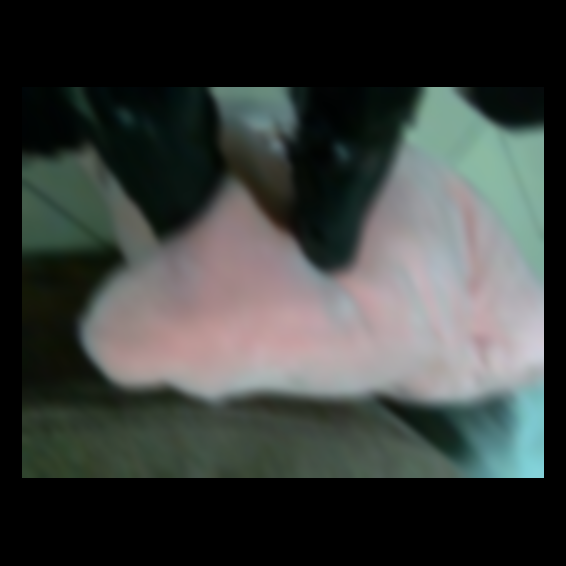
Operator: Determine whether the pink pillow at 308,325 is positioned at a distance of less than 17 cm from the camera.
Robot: yep
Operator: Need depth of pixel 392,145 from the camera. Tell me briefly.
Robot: Estimated at 6.4 cm.
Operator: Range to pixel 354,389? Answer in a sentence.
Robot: Pixel 354,389 sits about 13.0 cm away.
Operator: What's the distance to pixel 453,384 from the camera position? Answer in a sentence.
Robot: Pixel 453,384 sits about 18.0 cm away.
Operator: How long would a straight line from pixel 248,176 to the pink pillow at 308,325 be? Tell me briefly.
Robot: Approximately 3.5 cm.
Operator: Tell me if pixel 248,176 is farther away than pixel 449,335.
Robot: nope
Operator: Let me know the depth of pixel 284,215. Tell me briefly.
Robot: About 8.3 cm from the camera.
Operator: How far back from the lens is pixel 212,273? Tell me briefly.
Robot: About 7.0 cm from the camera.
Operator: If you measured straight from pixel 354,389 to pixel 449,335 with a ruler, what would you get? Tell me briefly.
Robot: About 4.6 cm.
